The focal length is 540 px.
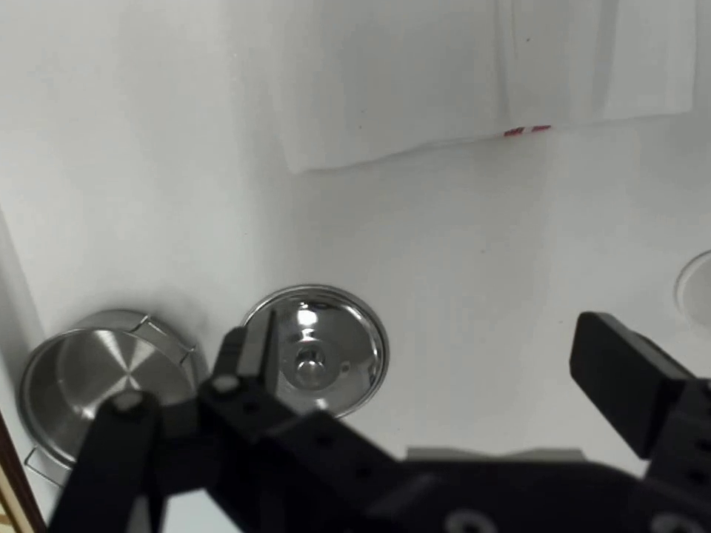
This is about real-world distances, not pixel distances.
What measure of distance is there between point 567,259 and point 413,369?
0.363 feet

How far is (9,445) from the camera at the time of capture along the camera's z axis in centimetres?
33.4

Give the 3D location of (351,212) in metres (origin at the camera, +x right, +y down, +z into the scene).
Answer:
(-0.003, -0.030, 0.304)

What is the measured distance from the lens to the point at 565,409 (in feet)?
1.15

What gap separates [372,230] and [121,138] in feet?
0.48

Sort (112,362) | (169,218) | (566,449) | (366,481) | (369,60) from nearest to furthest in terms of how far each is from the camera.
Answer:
(366,481) < (369,60) < (169,218) < (112,362) < (566,449)

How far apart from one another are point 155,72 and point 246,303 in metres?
0.14

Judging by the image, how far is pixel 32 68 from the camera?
270mm

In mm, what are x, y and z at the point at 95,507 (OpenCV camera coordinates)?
(-39, 36, 79)

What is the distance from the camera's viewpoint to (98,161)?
28.7 centimetres

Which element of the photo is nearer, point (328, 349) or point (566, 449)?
point (328, 349)

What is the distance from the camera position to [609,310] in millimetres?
329

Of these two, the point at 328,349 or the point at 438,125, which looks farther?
the point at 328,349

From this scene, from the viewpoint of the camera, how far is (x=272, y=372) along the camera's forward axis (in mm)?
132

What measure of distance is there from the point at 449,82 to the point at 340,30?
0.06m

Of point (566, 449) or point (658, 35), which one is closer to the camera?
point (658, 35)

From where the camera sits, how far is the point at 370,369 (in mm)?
335

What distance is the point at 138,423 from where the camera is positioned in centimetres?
9.8

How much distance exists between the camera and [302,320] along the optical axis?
0.32 m

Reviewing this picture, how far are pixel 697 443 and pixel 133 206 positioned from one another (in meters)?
0.28

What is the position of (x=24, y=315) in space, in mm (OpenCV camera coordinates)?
(-199, 30, 316)

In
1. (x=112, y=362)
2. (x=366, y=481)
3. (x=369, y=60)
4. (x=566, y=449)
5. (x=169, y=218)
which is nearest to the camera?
(x=366, y=481)

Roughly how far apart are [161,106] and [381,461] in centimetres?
24.8
